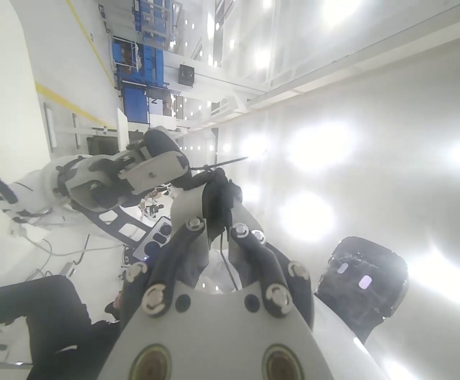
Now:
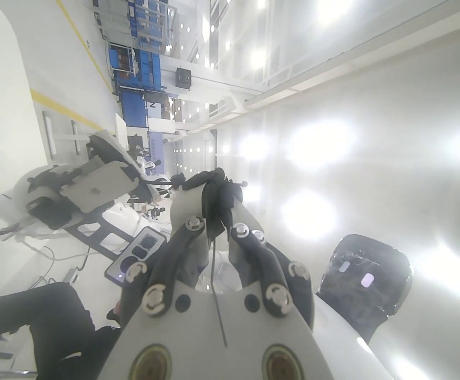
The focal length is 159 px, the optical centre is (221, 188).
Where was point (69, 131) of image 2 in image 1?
[70, 124]
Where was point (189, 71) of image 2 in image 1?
[192, 68]
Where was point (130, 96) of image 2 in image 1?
[132, 91]
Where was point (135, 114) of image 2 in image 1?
[136, 110]
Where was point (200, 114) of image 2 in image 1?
[202, 112]
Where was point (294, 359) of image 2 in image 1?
on the gripper
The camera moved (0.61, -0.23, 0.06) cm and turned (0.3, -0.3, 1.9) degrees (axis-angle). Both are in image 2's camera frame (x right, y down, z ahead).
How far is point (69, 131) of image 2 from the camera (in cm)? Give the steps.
Match in image 1: (70, 124)
Lens distortion: small
Corrected for the turn = (70, 124) rotated by (-0.3, 0.3, -1.9) degrees = (70, 130)
Parallax in x = 70 - 69 = 1 px, too small to triangulate
Depth ~ 198.9 cm
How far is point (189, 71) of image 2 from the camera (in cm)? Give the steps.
Match in image 1: (192, 68)
Lens distortion: small
Corrected for the turn = (192, 68) rotated by (-0.3, 0.3, -1.9) degrees = (189, 70)
Parallax in y = 70 - 71 = -1 px, too small to triangulate
Depth ~ 388.2 cm
